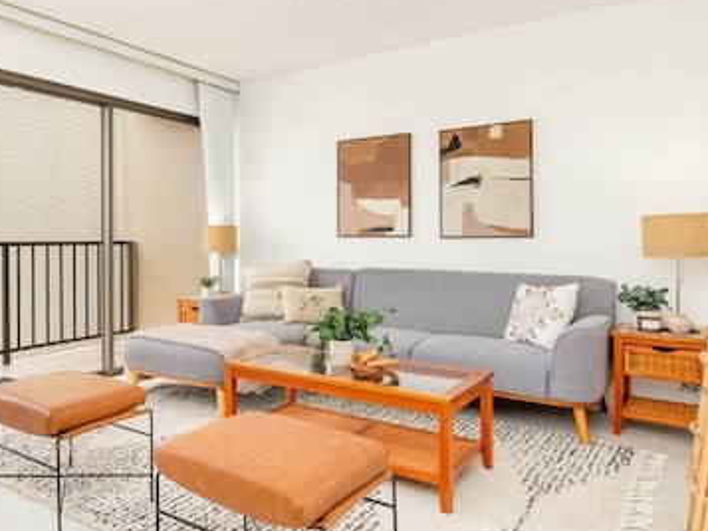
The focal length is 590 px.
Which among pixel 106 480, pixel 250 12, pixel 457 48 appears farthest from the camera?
pixel 457 48

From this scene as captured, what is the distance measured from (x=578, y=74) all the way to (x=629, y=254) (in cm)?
118

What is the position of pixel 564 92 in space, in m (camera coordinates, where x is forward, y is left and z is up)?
(4.02, -1.33, 1.13)

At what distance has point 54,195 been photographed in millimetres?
4722

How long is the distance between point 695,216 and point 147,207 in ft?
14.3

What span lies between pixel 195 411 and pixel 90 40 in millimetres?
2610

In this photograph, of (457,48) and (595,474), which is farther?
(457,48)

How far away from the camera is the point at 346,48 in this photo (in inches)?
176

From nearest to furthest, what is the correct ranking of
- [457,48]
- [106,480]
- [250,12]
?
[106,480]
[250,12]
[457,48]

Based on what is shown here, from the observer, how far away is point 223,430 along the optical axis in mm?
1818

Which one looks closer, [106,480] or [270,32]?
[106,480]

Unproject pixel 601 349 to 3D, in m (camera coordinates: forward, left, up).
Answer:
(3.25, -1.23, -0.42)

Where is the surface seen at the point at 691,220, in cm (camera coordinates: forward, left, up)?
(331, -170, 24)

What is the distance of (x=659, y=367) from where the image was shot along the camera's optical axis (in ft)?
10.9

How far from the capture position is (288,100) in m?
5.05

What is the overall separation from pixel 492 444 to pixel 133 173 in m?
3.89

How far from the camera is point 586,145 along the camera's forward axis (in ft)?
13.0

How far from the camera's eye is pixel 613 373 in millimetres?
3452

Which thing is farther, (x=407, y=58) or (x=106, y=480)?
(x=407, y=58)

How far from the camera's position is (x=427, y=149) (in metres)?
4.47

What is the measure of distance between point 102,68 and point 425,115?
7.90ft

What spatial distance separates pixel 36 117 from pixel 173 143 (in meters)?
1.35

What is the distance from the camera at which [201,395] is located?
387 centimetres
